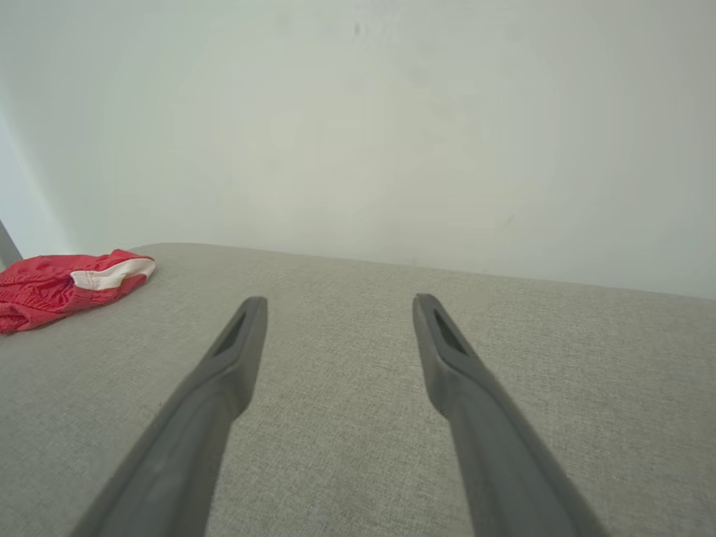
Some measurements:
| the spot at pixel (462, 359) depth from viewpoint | 0.083 metres |
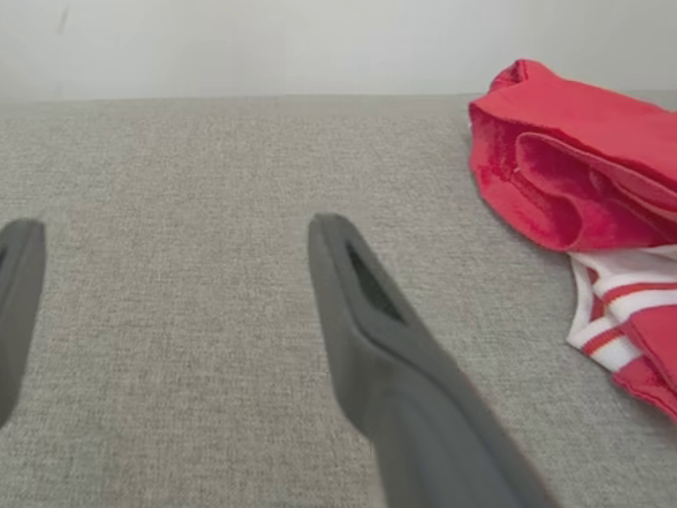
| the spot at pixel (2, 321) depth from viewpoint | 0.078 metres |
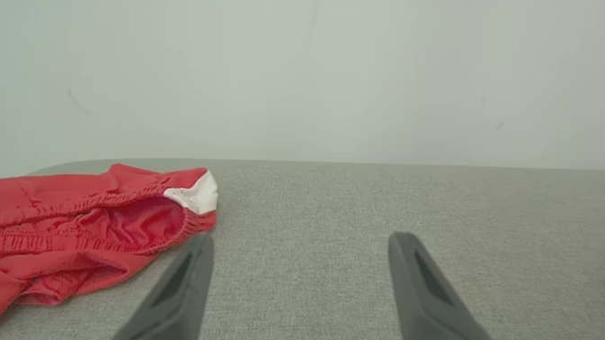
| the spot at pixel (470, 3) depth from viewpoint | 0.566 metres |
